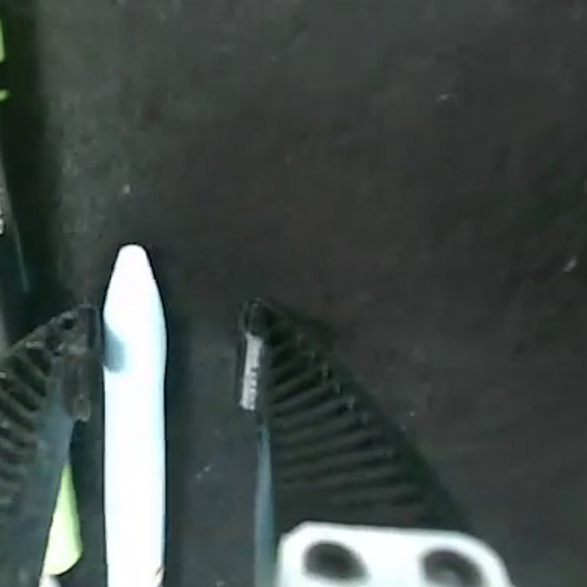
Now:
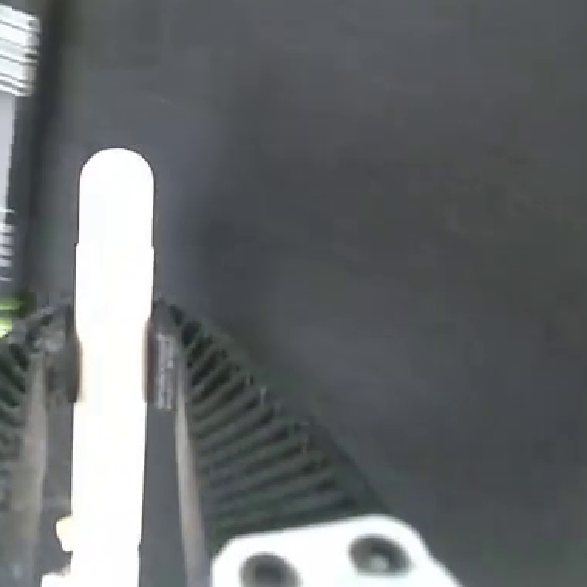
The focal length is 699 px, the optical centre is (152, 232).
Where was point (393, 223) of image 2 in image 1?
[520, 288]
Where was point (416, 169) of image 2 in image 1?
[545, 220]
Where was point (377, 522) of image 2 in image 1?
on the gripper
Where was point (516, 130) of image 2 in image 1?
out of view
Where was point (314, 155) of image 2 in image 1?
[401, 225]
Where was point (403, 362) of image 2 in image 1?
[553, 439]
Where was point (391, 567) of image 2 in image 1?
on the gripper
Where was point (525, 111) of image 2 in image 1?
out of view
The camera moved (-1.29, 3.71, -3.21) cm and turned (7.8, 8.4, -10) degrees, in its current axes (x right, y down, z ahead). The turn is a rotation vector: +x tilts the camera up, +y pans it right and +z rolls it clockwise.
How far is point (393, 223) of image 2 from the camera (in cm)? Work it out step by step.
In image 1: (520, 288)
Lens distortion: small
Corrected for the turn = (520, 288) rotated by (-7.8, -8.4, 10) degrees = (383, 431)
Shift in y = 431 - 223 = 208 px
Pixels from centre = 431 - 232 = 199 px
Depth = (focal length * move down - pixels from centre * move ahead) / shift = (699 * 3.71 - 199 * (-3.21)) / 208 = (2593.29 - (-638.79)) / 208 = 3232.08 / 208 = 15.5 cm
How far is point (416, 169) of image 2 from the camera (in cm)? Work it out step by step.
In image 1: (545, 220)
Lens distortion: small
Corrected for the turn = (545, 220) rotated by (-7.8, -8.4, 10) degrees = (412, 369)
Shift in y = 369 - 169 = 200 px
Pixels from centre = 369 - 232 = 137 px
Depth = (focal length * move down - pixels from centre * move ahead) / shift = (699 * 3.71 - 137 * (-3.21)) / 200 = (2593.29 - (-439.77)) / 200 = 3033.06 / 200 = 15.2 cm
